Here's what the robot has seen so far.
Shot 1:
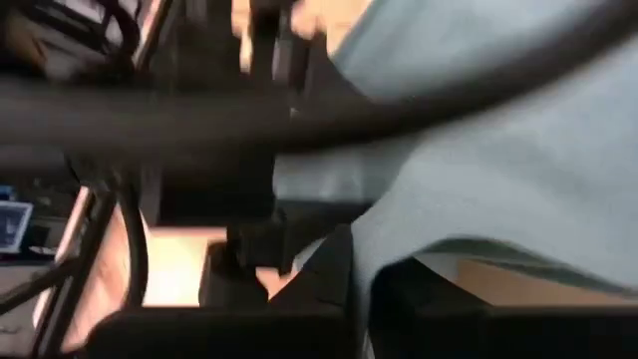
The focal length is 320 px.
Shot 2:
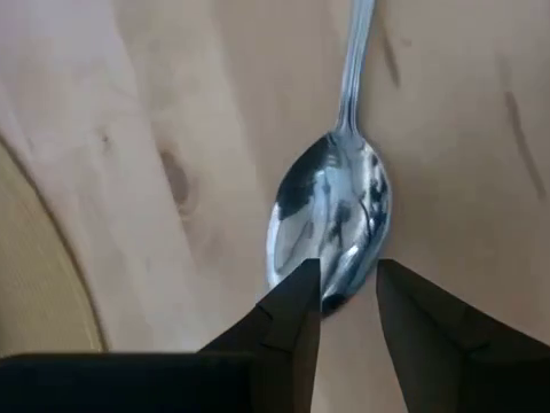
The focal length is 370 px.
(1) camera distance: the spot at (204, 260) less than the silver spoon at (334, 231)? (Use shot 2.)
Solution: No.
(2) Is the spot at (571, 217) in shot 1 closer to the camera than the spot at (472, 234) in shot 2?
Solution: No.
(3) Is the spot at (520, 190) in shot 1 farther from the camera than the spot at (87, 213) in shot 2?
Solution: No.
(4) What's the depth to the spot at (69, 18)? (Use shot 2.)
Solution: 0.170 m.
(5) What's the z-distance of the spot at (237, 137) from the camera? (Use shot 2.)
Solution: 0.140 m.
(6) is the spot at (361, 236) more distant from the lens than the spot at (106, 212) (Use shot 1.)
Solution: No.
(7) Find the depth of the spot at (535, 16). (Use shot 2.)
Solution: 0.088 m.
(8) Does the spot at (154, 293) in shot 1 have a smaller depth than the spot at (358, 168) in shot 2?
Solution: No.
